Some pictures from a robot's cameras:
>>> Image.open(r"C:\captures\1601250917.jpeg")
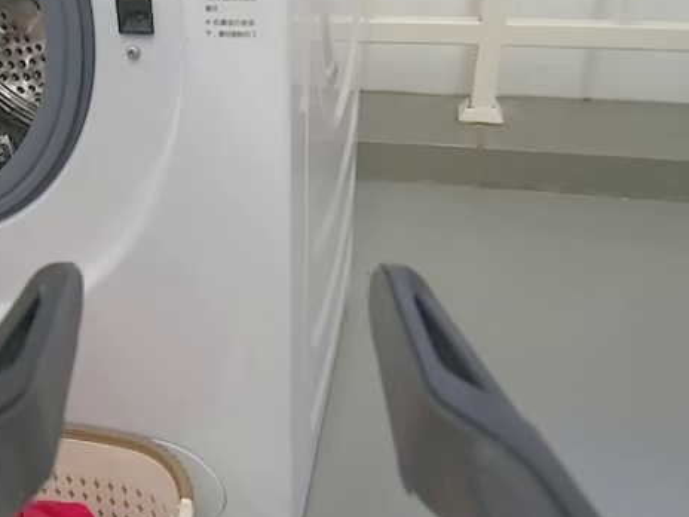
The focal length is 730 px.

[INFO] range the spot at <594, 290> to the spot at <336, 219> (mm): 429
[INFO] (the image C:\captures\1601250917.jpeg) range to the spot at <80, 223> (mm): 469
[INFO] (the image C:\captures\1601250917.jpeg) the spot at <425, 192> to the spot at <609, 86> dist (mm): 380
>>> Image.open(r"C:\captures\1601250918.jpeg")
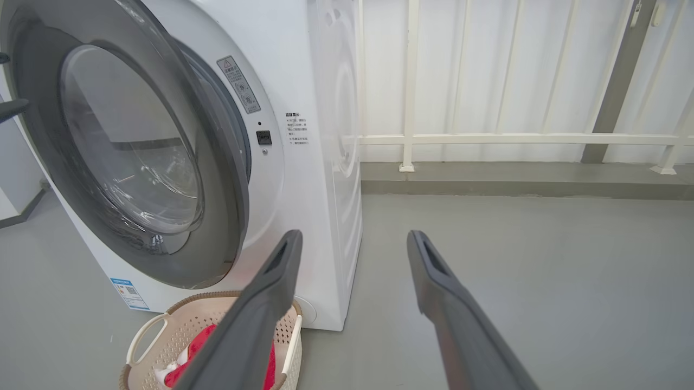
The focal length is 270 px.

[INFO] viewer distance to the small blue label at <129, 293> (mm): 635
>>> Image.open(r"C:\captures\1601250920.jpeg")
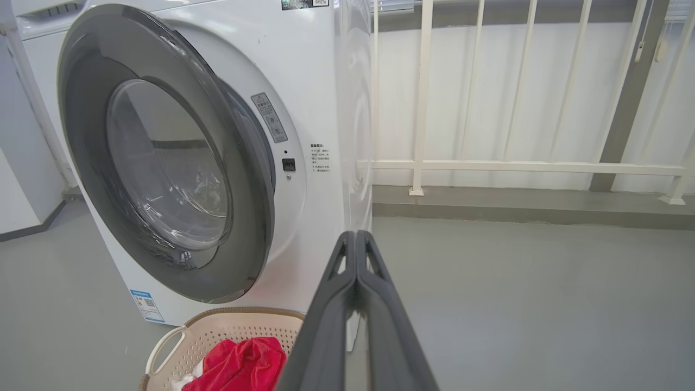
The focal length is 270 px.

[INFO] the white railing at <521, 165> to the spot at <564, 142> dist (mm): 230
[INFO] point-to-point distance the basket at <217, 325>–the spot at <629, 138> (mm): 1633
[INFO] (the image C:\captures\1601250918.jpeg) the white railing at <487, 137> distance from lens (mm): 1086
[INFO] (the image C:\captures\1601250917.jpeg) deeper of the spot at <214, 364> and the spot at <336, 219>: spot at <336, 219>
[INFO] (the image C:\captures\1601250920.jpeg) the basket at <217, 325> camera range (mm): 567
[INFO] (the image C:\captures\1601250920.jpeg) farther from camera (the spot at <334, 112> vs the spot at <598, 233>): spot at <598, 233>
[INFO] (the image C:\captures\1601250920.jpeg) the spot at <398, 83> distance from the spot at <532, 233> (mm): 790
